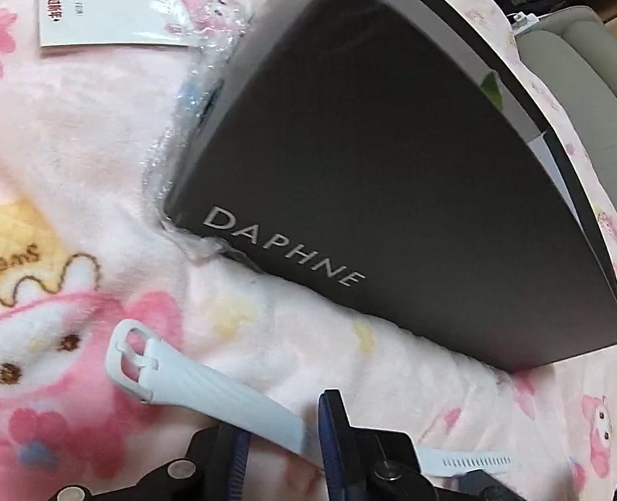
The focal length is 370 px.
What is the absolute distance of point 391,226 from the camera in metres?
0.127

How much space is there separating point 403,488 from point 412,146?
0.284 feet

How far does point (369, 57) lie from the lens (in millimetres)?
77

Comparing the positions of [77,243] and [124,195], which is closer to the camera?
[77,243]

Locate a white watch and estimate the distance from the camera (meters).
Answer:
(211, 388), 0.104 meters

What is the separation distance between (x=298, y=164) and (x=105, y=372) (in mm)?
84

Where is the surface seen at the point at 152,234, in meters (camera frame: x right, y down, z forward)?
(-0.054, -0.007, 0.121)

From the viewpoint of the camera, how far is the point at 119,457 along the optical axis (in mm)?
83

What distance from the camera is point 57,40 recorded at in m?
0.121

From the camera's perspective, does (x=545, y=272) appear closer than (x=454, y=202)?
No

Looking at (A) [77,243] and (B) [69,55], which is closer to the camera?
(A) [77,243]

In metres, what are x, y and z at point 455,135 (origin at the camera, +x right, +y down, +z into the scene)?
(0.040, -0.032, 0.092)

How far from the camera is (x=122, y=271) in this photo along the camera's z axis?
0.348 feet

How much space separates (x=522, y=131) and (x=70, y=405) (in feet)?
1.407

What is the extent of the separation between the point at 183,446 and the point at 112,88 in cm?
14.4

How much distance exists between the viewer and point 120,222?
0.114 metres

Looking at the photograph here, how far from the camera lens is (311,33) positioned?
0.239 ft

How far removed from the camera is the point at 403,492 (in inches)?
2.53
